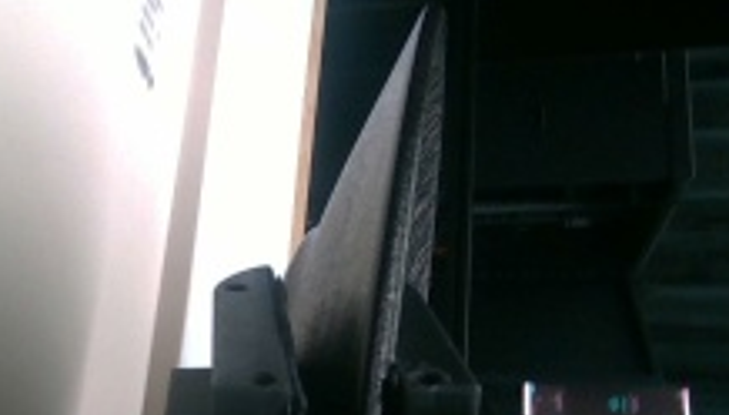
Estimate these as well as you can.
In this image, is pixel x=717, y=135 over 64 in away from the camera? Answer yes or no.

yes

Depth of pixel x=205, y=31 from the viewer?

36.1 cm from the camera.

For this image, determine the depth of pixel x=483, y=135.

Around 157.2 cm.

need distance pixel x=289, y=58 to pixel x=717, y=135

Looks like 189.5 cm.

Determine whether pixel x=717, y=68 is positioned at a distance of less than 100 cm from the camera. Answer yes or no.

no

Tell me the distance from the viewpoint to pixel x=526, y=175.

It's 157.1 cm away.

